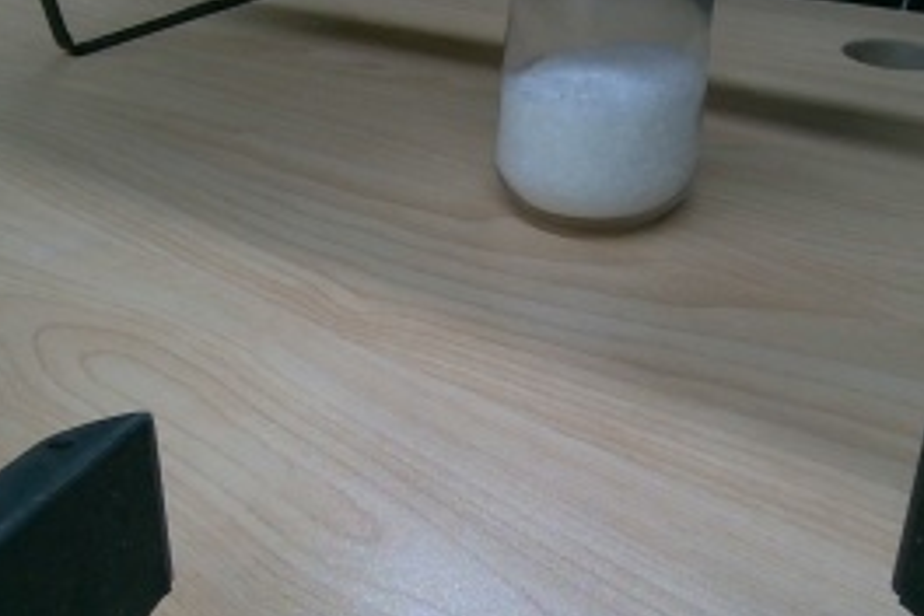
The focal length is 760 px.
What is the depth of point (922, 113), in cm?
27.3
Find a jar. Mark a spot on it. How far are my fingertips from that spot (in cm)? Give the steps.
Where the fingertips would meet: at (521, 429), depth ≈ 11.2 cm
Jar: at (607, 22), depth ≈ 18.5 cm
Forward = object depth − fingertip depth = 18.5 − 11.2 = 7.3 cm
Right of the fingertips ≈ 2.7 cm
Down from the fingertips ≈ -9.5 cm
Total distance = √(forward² + right² + down²) = √(7.3² + 2.7² + (-9.5)²) = 12.3 cm
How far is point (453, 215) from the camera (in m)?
0.22
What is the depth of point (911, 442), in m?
0.15
